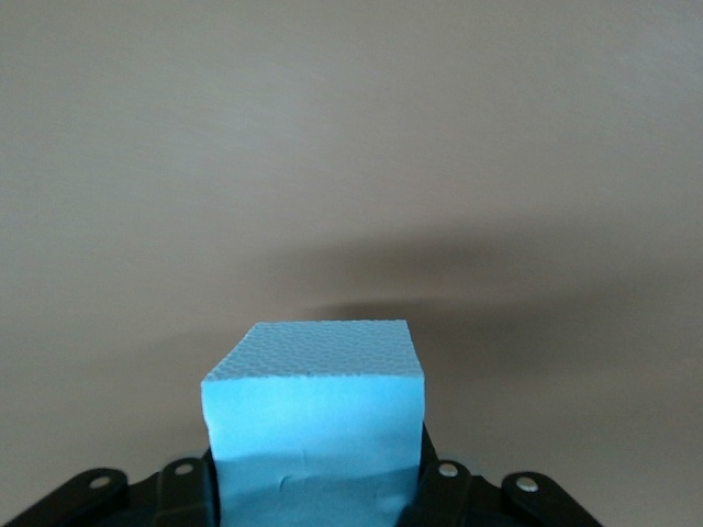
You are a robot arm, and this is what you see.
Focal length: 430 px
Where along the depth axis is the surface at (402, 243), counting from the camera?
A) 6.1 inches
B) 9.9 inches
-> B)
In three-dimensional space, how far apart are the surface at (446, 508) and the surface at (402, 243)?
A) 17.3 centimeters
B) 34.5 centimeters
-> A)
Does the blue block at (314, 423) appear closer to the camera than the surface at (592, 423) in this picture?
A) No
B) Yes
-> B)
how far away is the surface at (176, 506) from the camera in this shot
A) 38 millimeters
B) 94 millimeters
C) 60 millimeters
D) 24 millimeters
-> B)
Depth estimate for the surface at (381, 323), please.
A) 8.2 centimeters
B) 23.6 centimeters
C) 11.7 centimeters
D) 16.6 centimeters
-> D)
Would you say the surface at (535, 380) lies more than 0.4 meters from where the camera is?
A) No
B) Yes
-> A)
